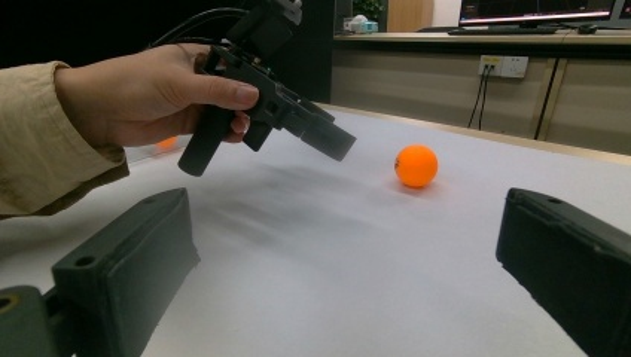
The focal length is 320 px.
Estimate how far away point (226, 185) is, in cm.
32.9
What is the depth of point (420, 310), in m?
0.180
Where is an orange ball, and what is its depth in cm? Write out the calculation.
Position in the image: (417, 161)
Edge pixels: (395, 165), (438, 165)
Apparent size = 438 - 395 = 43 px
Physical size ≈ 3.8 cm
Depth = focal length × physical size / apparent size = 320 × 3.8 / 43 = 28.3 cm
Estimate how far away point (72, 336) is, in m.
0.053
